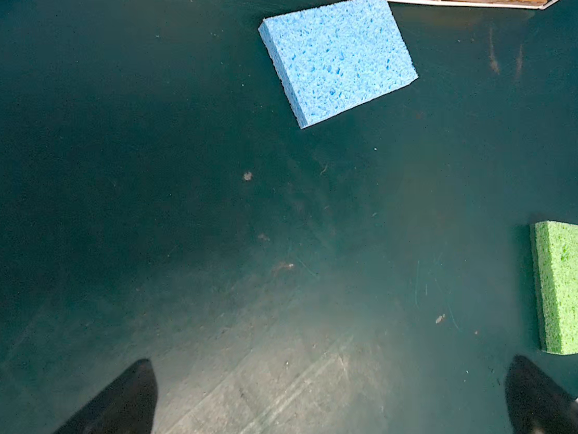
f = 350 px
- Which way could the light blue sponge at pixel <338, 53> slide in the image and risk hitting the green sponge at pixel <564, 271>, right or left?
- right
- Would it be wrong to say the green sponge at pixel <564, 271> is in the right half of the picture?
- no
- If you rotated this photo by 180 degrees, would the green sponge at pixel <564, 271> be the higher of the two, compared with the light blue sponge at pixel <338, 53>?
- yes
